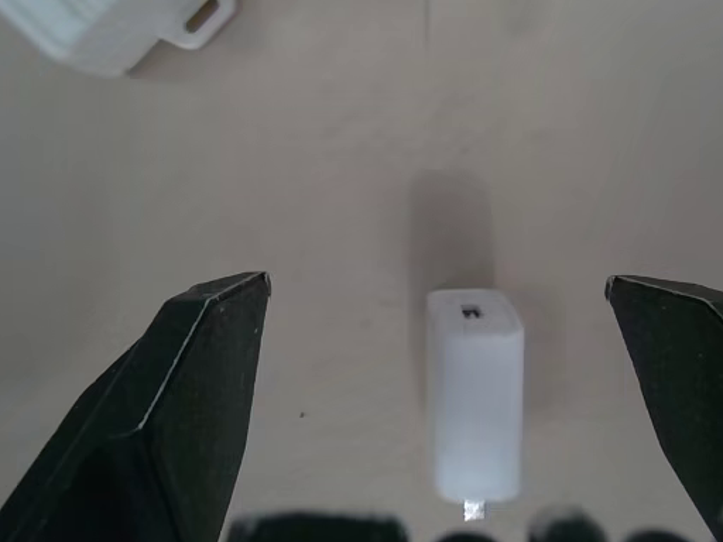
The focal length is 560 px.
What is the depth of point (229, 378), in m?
0.082
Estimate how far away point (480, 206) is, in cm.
15.9
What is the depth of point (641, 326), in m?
0.093
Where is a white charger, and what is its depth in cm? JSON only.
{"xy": [475, 393], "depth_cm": 13.9}
